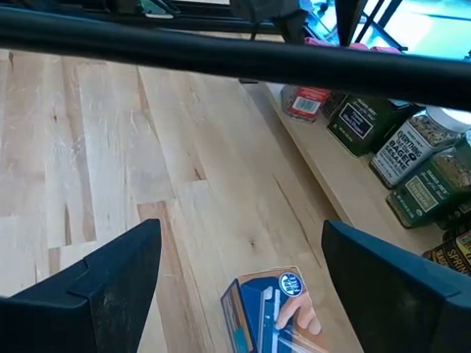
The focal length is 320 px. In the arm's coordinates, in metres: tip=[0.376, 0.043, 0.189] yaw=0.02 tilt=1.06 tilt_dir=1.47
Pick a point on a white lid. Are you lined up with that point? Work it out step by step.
White lid: pixel (457, 121)
Spot straight below the gripper: (177, 351)
Offset right in the image ≈ 0.231 m
Offset up in the image ≈ 0.171 m
Image right, in the arm's axes = (cos(yaw), sin(yaw)) = (cos(0.02), sin(0.02)) = (1.000, 0.020)
Image up, in the arm's axes = (-sin(yaw), cos(yaw)) = (-0.020, 1.000)
Move = offset right * image right + offset up * image up = 0.231 * (1.000, 0.020) + 0.171 * (-0.020, 1.000) = (0.228, 0.176) m
Goal = tip + move = (0.376, 0.043) + (0.228, 0.176) = (0.604, 0.219) m
Length of the move = sqrt(0.228^2 + 0.176^2) = 0.288 m
Lined up (within 0.02 m)? 0.288 >= 0.02, so no
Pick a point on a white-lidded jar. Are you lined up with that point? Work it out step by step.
White-lidded jar: pixel (431, 130)
Spot straight below the gripper: (177, 351)
Offset right in the image ≈ 0.226 m
Offset up in the image ≈ 0.180 m
Image right, in the arm's axes = (cos(yaw), sin(yaw)) = (cos(0.02), sin(0.02)) = (1.000, 0.020)
Image up, in the arm's axes = (-sin(yaw), cos(yaw)) = (-0.020, 1.000)
Move = offset right * image right + offset up * image up = 0.226 * (1.000, 0.020) + 0.180 * (-0.020, 1.000) = (0.222, 0.185) m
Goal = tip + move = (0.376, 0.043) + (0.222, 0.185) = (0.598, 0.228) m
Length of the move = sqrt(0.222^2 + 0.185^2) = 0.289 m
Lined up (within 0.02 m)? 0.289 >= 0.02, so no
